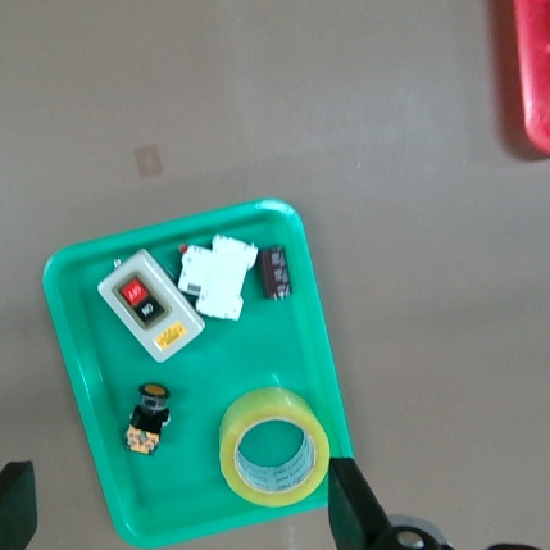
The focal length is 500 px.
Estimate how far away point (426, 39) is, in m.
0.50
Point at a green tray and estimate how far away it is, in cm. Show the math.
Pixel: (169, 496)
Edge pixels: (165, 223), (240, 526)
Size in the image = √((240 - 165)² + (526 - 223)²) = 312 px
True size ≈ 33.0 cm
Distance from the camera = focal length × true size / size in the image = 500 × 33.0 / 312 = 52.9 cm
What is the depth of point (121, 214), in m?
0.51
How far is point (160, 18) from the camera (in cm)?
48.5
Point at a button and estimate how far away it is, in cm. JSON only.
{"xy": [132, 289], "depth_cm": 46.4}
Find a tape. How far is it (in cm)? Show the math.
Pixel: (286, 483)
Edge pixels: (275, 387), (275, 507)
Size in the image = 507 - 387 = 120 px
True size ≈ 11.9 cm
Distance from the camera = focal length × true size / size in the image = 500 × 11.9 / 120 = 49.6 cm
